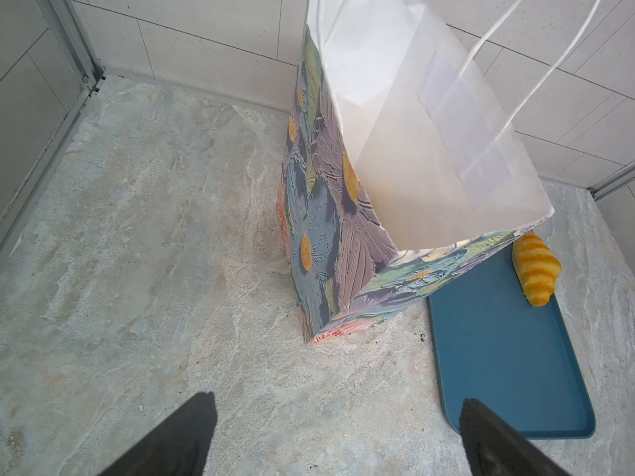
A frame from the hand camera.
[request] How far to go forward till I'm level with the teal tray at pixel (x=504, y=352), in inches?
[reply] 9.8 inches.
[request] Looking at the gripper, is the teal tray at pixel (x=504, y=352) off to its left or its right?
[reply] Right.
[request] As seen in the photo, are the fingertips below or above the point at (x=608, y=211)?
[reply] Below.
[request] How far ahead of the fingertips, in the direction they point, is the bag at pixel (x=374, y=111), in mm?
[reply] 297 millimetres.
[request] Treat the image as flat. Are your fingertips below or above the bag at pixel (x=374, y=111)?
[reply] Below.
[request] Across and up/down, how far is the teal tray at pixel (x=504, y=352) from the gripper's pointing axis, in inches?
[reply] Right 10.5 inches; down 9.3 inches.
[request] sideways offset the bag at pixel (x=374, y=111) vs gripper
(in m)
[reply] Right 0.046 metres.
